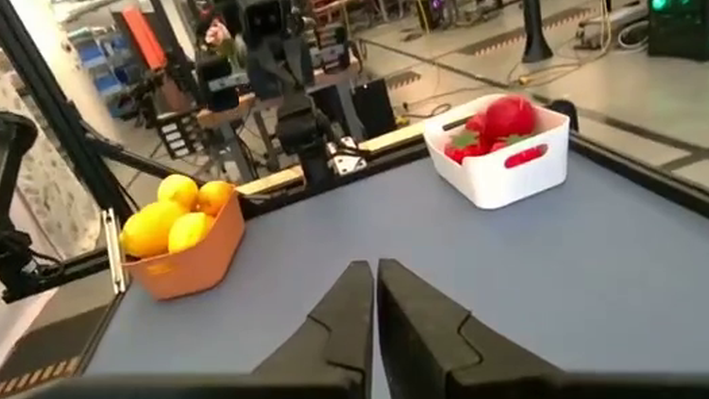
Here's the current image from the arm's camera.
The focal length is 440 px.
Find the distance between point <124, 184> and point <411, 87>. In metres, please. Tell me briefly.

Between point <124, 184> and point <411, 87>, the distance is 3.31 metres.

Can you measure point <627, 261> to point <590, 53>? In metres, please. Tell me briefly.

Straight-line distance, point <627, 261> to point <590, 53>: 3.78 metres.

I want to know how far point <331, 269> is from point <701, 34>. In metres, please. Answer in a sentence.

Measured in 3D, the distance from point <331, 269> to point <701, 34> is 3.35 metres.

Could you estimate how far point <590, 53> is from the camera? In metres, please. Tell me briefly.

The camera is separated from point <590, 53> by 3.62 metres.

Check whether point <411, 87> lies at a greater depth than point <124, 184>. Write 1 for yes and 0 for no.

1

